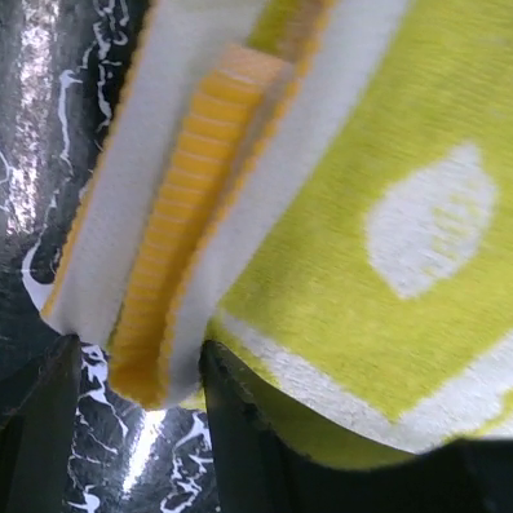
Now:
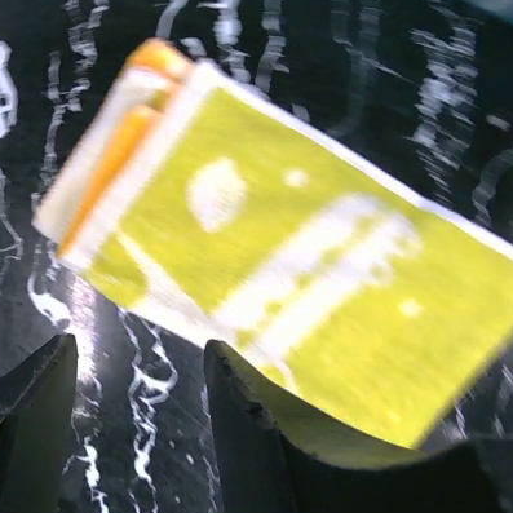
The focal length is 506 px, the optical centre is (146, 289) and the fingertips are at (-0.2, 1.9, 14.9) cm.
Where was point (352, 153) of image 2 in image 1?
out of view
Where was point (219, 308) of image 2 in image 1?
[416, 408]
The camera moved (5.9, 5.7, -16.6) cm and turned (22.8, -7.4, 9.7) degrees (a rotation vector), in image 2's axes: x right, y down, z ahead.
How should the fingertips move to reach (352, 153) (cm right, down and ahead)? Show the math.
Same point in image 1: out of view, so can't triangulate
Depth ≈ 26.7 cm
Right of the camera = (x − centre x) × depth / focal length = (352 − 146) × 26.7 / 506 = 10.9 cm
Down from the camera = (y − centre y) × depth / focal length = (153 − 289) × 26.7 / 506 = -7.2 cm
Offset = (right, down, depth) − fingertips = (10.9, -7.2, 26.7) − (-0.2, 1.9, 14.9) = (11.1, -9.1, 11.8) cm
If I closed now, would that point be between the fingertips? no
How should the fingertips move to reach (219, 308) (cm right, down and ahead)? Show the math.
Same point in image 1: (416, 408)
Lens distortion: small
With the camera's turn undone = (416, 408) rotated by (-22.8, 7.4, -9.7) degrees = (613, 608)
Disparity in x = 613 − 219 = 394 px
Pixels from centre = 613 − 146 = 467 px
Depth = (focal length × move right − pixels from centre × move ahead) / disparity = (506 × 5.9 − 467 × (-16.6)) / 394 = (2985.4 − (-7752.2)) / 394 = 10737.6 / 394 = 27.3 cm
Right of the camera = (x − centre x) × depth / focal length = (219 − 146) × 27.3 / 506 = 3.9 cm
Down from the camera = (y − centre y) × depth / focal length = (308 − 289) × 27.3 / 506 = 1.0 cm
Offset = (right, down, depth) − fingertips = (3.9, 1.0, 27.3) − (-0.2, 1.9, 14.9) = (4.1, -0.9, 12.4) cm
If I closed now, would that point be between the fingertips? no
